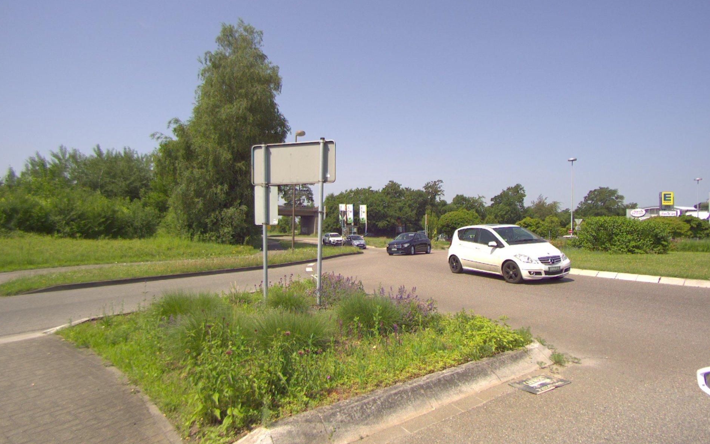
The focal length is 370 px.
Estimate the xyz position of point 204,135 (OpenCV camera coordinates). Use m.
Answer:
(-12.85, -7.10, 31.64)

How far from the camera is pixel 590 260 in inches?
505

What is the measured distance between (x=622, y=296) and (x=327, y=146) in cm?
674

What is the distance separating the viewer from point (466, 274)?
36.8 feet

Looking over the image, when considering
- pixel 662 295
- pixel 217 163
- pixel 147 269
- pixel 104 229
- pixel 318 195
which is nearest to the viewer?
pixel 318 195

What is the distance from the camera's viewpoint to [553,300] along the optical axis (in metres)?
7.43

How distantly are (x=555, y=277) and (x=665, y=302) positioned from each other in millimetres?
3234

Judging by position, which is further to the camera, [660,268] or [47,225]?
[47,225]

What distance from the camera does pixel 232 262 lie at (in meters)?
14.5

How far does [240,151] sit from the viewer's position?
32.2 metres

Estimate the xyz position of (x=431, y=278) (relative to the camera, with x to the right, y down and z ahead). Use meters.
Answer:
(2.21, 1.58, 10.59)

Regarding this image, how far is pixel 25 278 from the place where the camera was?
10.2 meters

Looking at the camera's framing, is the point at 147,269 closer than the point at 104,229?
Yes

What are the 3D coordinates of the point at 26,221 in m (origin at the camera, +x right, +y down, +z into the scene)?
(-19.20, 0.00, 21.70)

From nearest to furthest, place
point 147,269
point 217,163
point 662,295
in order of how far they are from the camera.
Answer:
point 662,295
point 147,269
point 217,163

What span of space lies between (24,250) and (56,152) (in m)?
55.5

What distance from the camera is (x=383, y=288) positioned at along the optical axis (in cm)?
911

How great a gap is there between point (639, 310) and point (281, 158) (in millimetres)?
7031

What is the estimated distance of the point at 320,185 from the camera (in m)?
6.88

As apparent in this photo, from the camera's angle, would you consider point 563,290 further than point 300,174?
Yes

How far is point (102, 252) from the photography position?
18.9 metres

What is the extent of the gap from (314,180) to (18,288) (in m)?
8.24

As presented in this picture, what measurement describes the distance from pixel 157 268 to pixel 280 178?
785 centimetres
